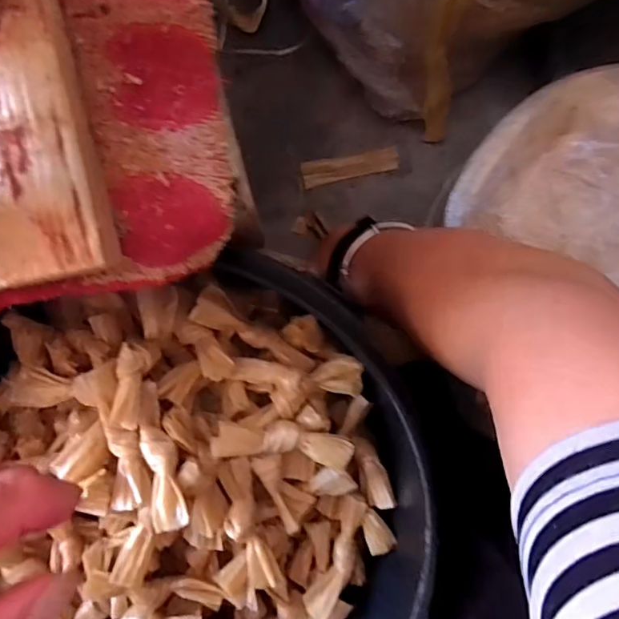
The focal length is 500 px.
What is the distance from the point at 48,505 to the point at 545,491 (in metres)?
0.155

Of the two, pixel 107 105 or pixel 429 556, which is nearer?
pixel 107 105

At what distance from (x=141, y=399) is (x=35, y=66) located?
178 mm

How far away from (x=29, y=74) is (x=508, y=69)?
58.5 cm

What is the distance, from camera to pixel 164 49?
0.156 metres

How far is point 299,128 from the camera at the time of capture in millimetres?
594

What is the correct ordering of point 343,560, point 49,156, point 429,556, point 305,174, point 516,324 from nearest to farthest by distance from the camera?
point 49,156
point 516,324
point 429,556
point 343,560
point 305,174

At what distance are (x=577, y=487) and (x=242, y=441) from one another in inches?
6.98

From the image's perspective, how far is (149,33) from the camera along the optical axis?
0.509 ft

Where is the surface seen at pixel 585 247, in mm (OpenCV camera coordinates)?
(156, -35, 283)

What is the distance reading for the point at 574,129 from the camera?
0.308m

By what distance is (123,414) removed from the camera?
10.49 inches

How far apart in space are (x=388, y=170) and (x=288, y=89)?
15.2 cm

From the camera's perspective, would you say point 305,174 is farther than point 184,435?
Yes

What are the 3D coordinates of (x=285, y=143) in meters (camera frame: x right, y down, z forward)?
(-0.029, -0.198, 0.596)

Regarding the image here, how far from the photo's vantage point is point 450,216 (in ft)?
1.172

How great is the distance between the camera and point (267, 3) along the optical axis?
56.3cm

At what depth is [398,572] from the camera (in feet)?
1.043

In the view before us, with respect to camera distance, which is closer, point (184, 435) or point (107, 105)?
point (107, 105)

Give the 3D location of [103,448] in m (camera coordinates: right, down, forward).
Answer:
(-0.114, 0.077, 0.281)

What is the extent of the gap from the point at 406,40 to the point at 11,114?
470mm

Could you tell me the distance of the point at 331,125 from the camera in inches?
23.48

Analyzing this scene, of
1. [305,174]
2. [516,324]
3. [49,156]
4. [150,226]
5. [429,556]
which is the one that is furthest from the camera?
[305,174]
